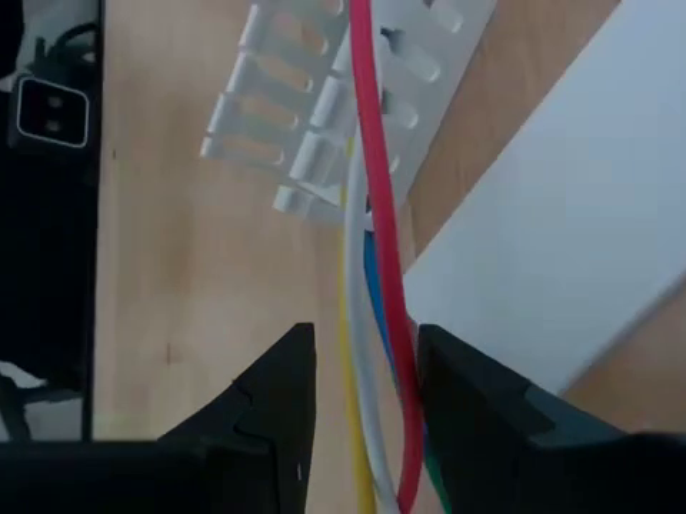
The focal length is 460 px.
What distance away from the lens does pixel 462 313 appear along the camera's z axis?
142 millimetres

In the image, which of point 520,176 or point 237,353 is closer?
point 520,176

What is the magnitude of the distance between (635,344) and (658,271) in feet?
0.059

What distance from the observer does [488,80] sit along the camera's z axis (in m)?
0.146

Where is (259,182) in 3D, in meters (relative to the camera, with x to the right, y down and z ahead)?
(-0.040, -0.035, 0.217)

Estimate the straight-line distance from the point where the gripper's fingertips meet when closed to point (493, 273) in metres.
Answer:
0.050

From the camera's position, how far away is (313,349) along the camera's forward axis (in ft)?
0.291

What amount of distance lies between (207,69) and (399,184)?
160mm

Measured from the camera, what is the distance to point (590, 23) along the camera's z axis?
0.129 metres

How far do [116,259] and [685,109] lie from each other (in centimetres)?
31.5

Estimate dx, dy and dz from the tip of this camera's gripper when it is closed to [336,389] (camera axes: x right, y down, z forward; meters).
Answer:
(-0.007, 0.030, 0.062)

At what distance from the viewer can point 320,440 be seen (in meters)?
0.173

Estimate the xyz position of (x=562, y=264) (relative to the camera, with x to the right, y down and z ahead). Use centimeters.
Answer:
(5.8, 0.2, 12.6)

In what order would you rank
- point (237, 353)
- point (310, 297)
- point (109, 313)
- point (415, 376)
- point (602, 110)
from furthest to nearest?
point (109, 313), point (237, 353), point (310, 297), point (602, 110), point (415, 376)

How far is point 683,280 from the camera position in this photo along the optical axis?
0.108 m

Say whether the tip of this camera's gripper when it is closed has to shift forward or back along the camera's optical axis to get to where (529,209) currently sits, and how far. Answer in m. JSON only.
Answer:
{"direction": "forward", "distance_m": 0.024}

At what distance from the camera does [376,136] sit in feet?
0.314

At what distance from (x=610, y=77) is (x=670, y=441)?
115 mm

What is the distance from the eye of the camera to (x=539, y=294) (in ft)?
0.421

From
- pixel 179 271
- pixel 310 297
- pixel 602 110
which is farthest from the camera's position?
pixel 179 271

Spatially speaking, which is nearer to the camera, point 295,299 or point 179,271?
point 295,299

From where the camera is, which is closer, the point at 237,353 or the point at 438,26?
the point at 438,26

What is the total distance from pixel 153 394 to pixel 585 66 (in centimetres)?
25.5

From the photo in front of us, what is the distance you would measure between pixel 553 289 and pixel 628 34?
0.068 metres

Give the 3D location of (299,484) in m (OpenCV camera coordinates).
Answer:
(-0.007, 0.036, 0.071)

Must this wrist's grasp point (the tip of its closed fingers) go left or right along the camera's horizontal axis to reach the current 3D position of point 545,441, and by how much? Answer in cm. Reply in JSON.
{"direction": "right", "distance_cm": 1.8}

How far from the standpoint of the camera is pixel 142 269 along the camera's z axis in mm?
287
